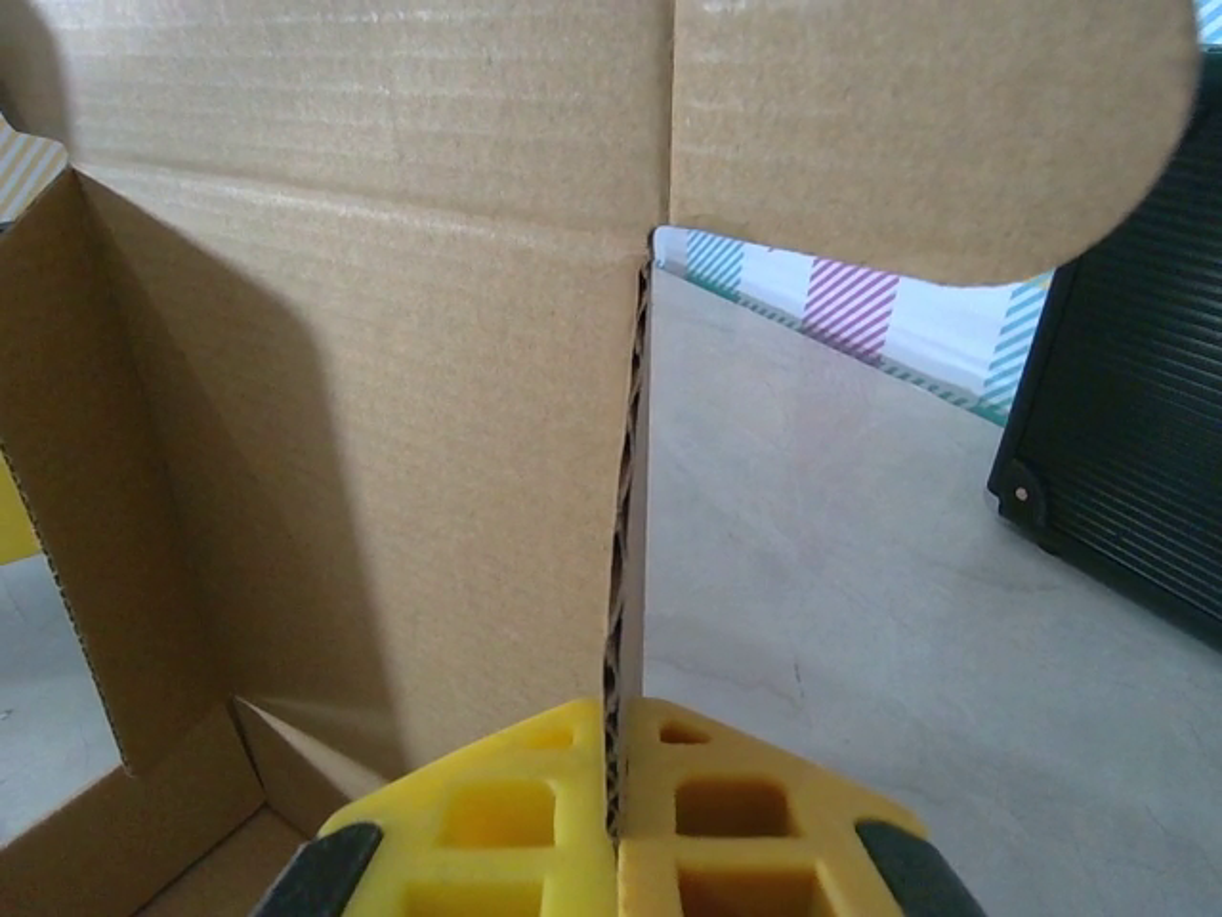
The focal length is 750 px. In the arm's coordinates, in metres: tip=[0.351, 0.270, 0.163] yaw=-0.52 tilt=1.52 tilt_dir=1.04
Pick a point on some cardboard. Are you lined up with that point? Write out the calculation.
Cardboard: pixel (325, 306)
Going straight down, the gripper lands at: (614, 744)
Error right in the picture ≈ -0.044 m
Error up in the picture ≈ 0.046 m
Picture right, in the arm's axes = (cos(yaw), sin(yaw)) = (cos(-0.52), sin(-0.52)) = (0.868, -0.497)
Picture up, in the arm's axes = (-sin(yaw), cos(yaw)) = (0.497, 0.868)
Move = error right × picture right + error up × picture up = -0.044 × (0.868, -0.497) + 0.046 × (0.497, 0.868) = (-0.015, 0.062) m
New position = tip + move = (0.351, 0.270) + (-0.015, 0.062) = (0.336, 0.332) m
Distance to move = √((-0.015)² + 0.062²) = 0.064 m
Lined up (within 0.02 m)? 0.064 ≥ 0.02, so no
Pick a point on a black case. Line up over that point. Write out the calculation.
Black case: pixel (1110, 457)
Going straight down, the gripper lands at: (614, 744)
Error right in the picture ≈ 0.214 m
Error up in the picture ≈ 0.211 m
Picture right, in the arm's axes = (cos(yaw), sin(yaw)) = (cos(-0.52), sin(-0.52)) = (0.868, -0.497)
Picture up, in the arm's axes = (-sin(yaw), cos(yaw)) = (0.497, 0.868)
Move = error right × picture right + error up × picture up = 0.214 × (0.868, -0.497) + 0.211 × (0.497, 0.868) = (0.291, 0.077) m
New position = tip + move = (0.351, 0.270) + (0.291, 0.077) = (0.642, 0.347) m
Distance to move = √(0.291² + 0.077²) = 0.301 m
Lined up before moving (within 0.02 m)? 0.301 ≥ 0.02, so no
